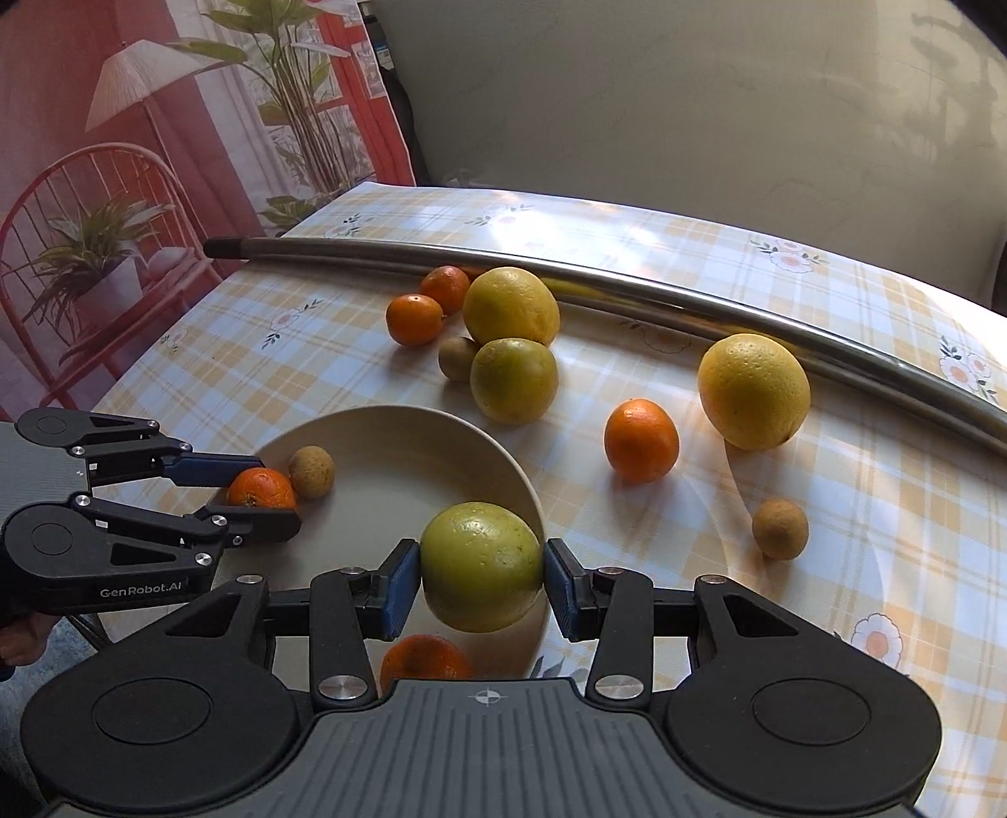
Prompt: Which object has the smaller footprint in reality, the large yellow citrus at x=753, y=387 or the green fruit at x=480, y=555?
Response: the green fruit

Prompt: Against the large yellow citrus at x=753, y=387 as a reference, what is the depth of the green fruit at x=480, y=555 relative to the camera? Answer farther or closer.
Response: closer

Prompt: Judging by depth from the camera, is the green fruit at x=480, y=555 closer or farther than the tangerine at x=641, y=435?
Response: closer

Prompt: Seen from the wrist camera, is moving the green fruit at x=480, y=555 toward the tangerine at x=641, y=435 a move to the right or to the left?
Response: right

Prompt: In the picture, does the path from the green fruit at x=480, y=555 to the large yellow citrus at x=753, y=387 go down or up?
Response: up

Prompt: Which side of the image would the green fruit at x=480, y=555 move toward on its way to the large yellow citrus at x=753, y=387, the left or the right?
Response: right

